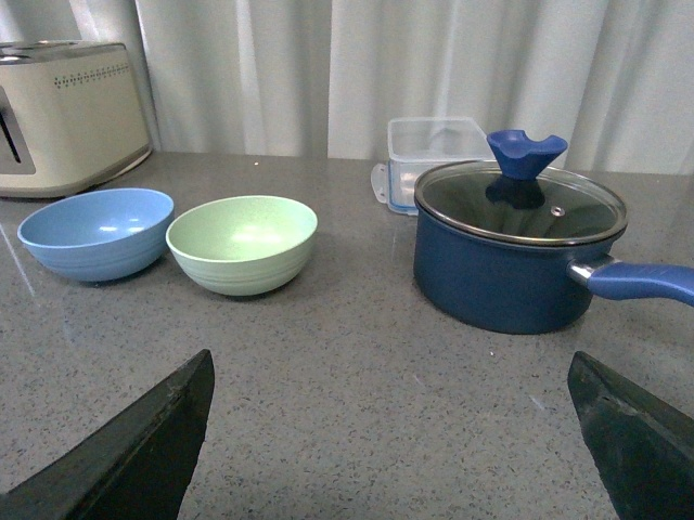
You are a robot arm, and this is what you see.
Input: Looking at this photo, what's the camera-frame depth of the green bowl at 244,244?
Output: 44.3 centimeters.
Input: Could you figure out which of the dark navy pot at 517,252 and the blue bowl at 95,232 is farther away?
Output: The blue bowl.
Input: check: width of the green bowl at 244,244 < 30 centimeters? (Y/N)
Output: Y.
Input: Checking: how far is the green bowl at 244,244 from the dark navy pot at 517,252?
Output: 26.6 centimeters.
